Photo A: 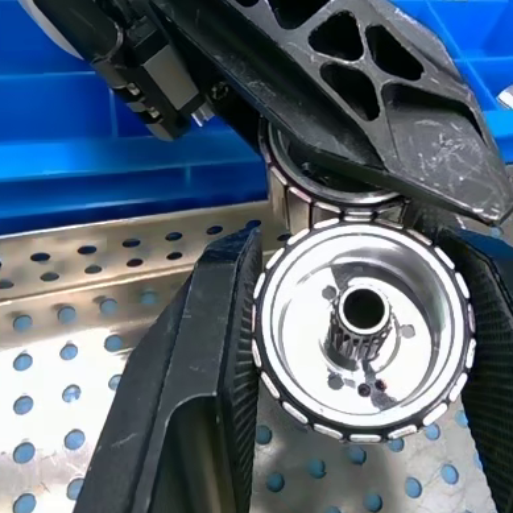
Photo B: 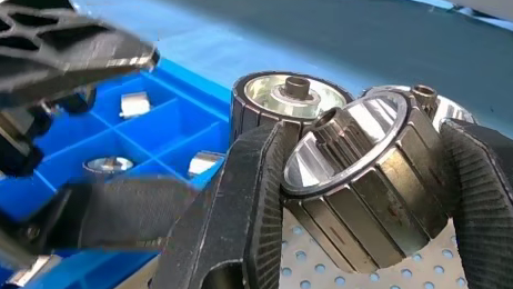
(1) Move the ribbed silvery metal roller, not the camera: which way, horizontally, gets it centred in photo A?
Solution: left
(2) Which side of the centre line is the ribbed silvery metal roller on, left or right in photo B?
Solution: right
